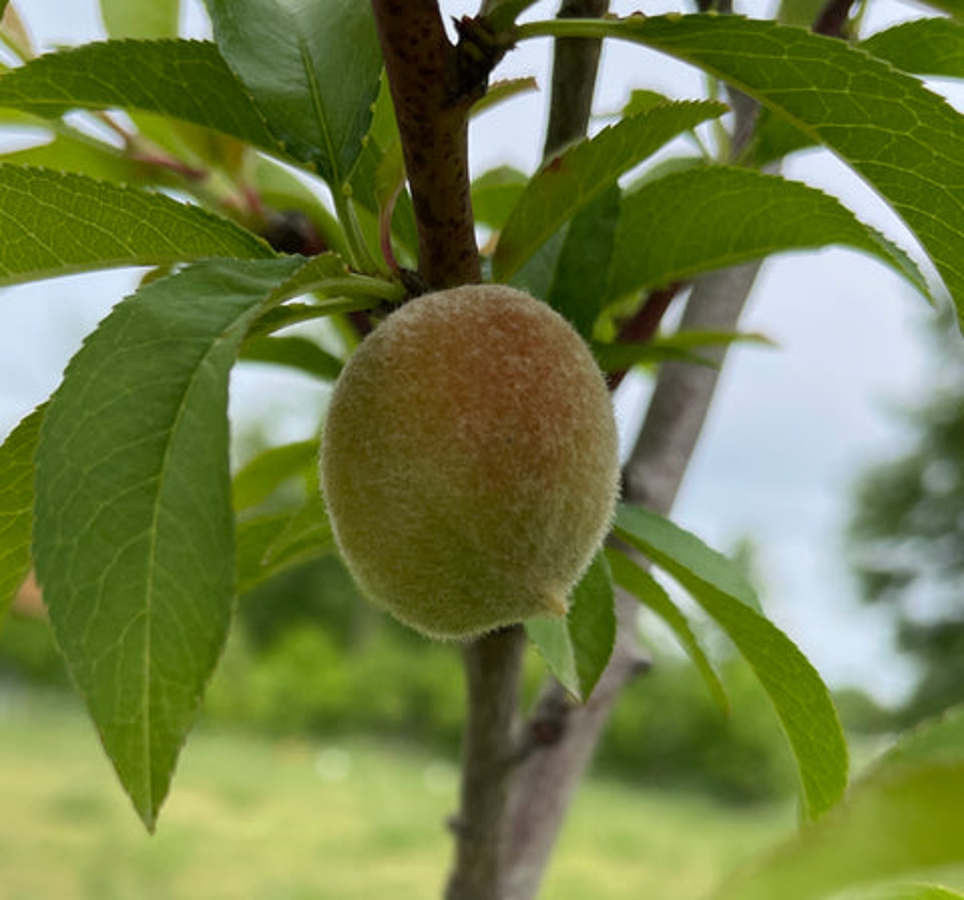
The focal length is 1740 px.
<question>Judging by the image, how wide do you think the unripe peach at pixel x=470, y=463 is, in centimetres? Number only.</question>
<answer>3.6</answer>
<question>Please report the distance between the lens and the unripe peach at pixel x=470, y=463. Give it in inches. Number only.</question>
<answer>8.3</answer>
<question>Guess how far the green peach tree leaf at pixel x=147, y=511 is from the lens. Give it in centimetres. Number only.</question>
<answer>19.2</answer>
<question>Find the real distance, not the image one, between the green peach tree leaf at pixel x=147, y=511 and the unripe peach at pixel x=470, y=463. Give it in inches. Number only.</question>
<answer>1.6</answer>
